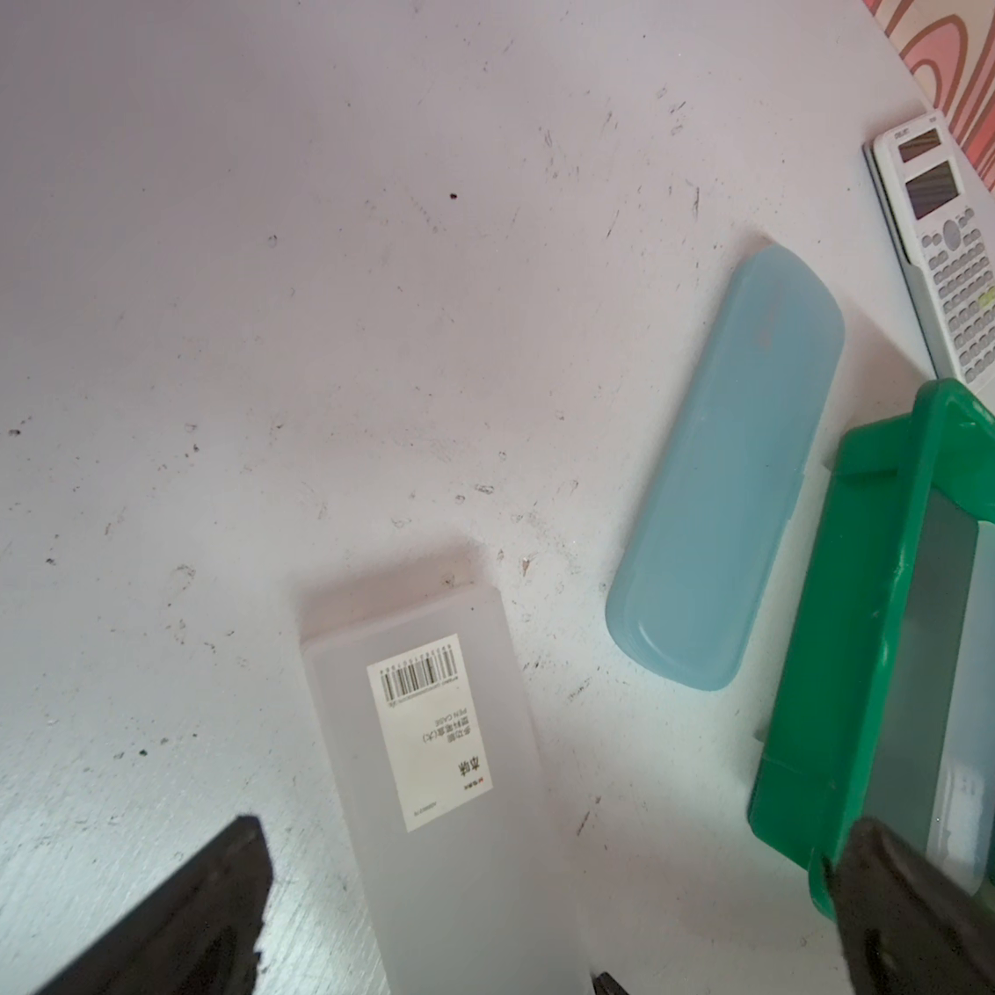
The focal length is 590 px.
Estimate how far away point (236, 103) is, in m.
0.208
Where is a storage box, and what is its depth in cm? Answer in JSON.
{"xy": [883, 474], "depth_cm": 30.8}
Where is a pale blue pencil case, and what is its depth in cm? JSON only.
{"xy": [729, 474], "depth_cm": 28.6}
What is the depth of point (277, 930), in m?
0.203
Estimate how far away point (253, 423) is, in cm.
20.6
